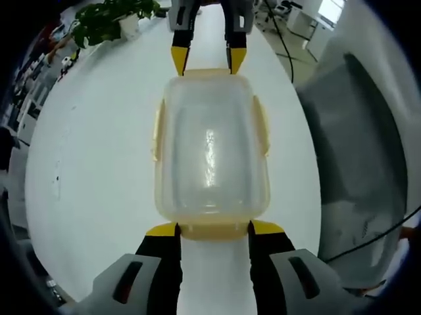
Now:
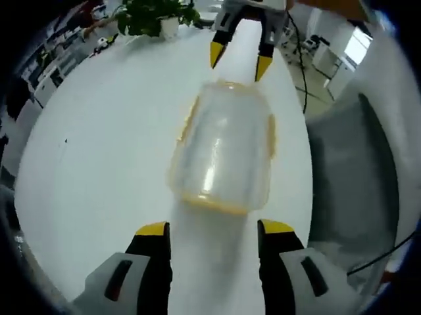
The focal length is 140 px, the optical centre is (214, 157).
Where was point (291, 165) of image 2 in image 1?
[288, 140]
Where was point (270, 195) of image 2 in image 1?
[273, 178]
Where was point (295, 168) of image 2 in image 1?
[293, 143]
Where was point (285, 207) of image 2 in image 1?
[291, 187]
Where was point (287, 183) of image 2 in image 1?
[288, 161]
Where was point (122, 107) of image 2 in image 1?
[99, 124]
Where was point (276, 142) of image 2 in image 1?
[268, 118]
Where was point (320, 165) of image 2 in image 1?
[319, 133]
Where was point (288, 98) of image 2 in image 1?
[270, 67]
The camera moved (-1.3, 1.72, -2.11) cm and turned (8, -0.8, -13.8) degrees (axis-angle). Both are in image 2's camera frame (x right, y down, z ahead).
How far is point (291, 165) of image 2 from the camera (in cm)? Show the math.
Same point in image 1: (288, 140)
Lens distortion: too large to triangulate
Depth by eye ≈ 23.6 cm
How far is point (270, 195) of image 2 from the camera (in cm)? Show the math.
Same point in image 1: (273, 178)
Lens distortion: too large to triangulate
Depth by eye ≈ 21.1 cm
